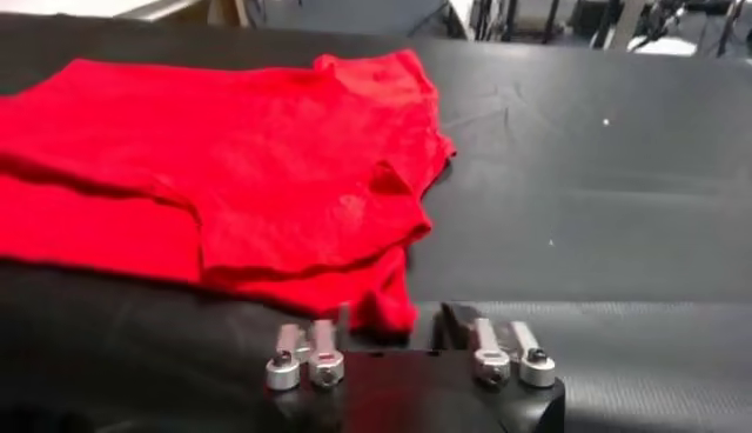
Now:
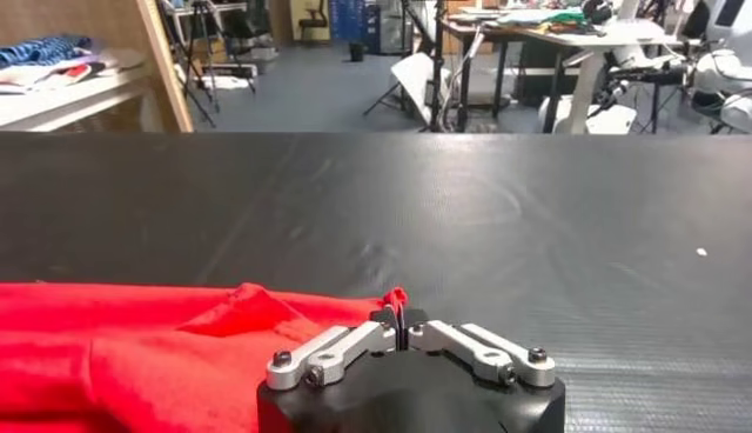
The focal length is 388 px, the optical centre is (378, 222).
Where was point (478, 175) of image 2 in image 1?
[475, 77]
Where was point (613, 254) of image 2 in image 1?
[543, 127]
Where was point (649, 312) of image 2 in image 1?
[545, 154]
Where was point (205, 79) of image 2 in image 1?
out of view
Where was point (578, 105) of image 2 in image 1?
[621, 32]
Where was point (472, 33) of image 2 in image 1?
out of view
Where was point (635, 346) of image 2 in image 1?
[527, 166]
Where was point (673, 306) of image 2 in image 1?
[562, 153]
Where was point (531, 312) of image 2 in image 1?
[477, 148]
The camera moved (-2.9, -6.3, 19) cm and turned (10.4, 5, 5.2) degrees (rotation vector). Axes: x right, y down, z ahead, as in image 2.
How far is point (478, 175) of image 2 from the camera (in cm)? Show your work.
In image 1: (475, 77)
Lens distortion: small
With the camera's turn undone = (475, 77) rotated by (-10.4, -5, -5.2) degrees = (426, 148)
Parallax in x = 426 - 478 = -52 px
Pixels from centre = 426 - 378 = 48 px
Depth = (focal length × move right - pixels from centre × move ahead) / parallax = (388 × (-2.9) - 48 × 19) / (-52) = (-1125.2 - 912) / (-52) = -2037.2 / (-52) = 39.2 cm
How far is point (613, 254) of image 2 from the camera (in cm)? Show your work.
In image 1: (543, 127)
Lens distortion: small
With the camera's turn undone = (543, 127) rotated by (-10.4, -5, -5.2) degrees = (495, 189)
Parallax in x = 495 - 613 = -118 px
Pixels from centre = 495 - 378 = 117 px
Depth = (focal length × move right - pixels from centre × move ahead) / parallax = (388 × (-2.9) - 117 × 19) / (-118) = (-1125.2 - 2223) / (-118) = -3348.2 / (-118) = 28.4 cm
